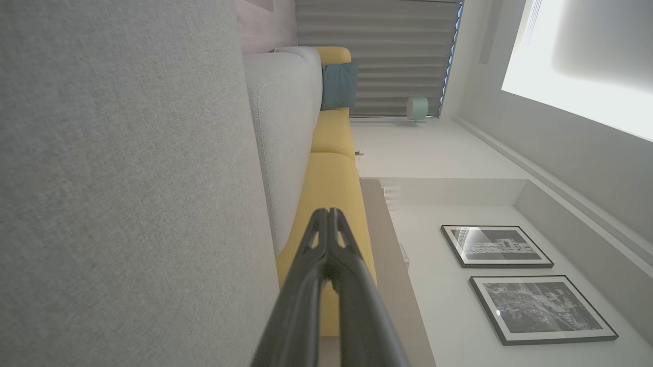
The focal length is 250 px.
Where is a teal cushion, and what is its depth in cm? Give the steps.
Pixel: (338, 74)
Edges: (339, 107), (340, 64)
Apparent size = √((340 - 339)² + (107 - 64)²) = 43 px
Actual size ≈ 43.2 cm
Depth = focal length · actual size / apparent size = 250 · 43.2 / 43 = 251.2 cm
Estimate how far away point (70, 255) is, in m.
0.12
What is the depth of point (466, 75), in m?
3.38
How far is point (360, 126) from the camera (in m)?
3.32
